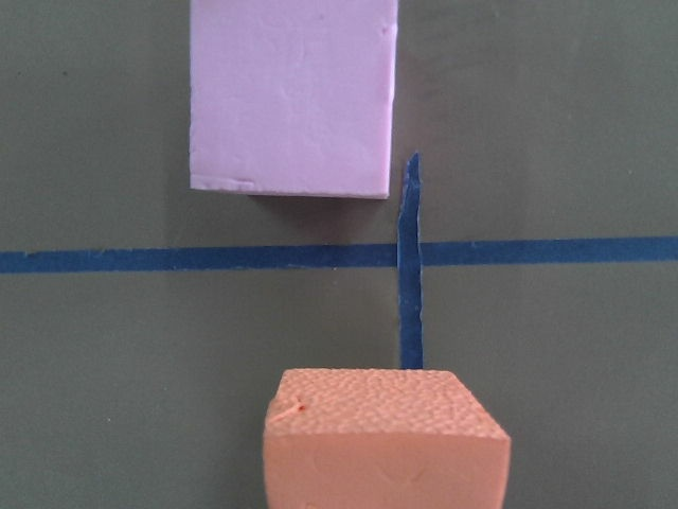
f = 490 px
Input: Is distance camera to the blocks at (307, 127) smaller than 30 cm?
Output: Yep.
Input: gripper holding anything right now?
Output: No gripper fingers are visible in the frame, so I can't confirm that anything is being held.
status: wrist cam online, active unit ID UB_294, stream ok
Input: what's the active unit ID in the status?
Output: The active unit ID is UB_294.
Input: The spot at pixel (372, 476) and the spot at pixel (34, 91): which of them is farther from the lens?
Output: The spot at pixel (34, 91).
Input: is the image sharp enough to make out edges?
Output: Yes, edges are clear enough, though the image is a bit dim and grainy.
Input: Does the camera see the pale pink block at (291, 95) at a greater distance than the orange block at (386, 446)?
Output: Yep.
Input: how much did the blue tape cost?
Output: Can't tell the tape's price from a photo.
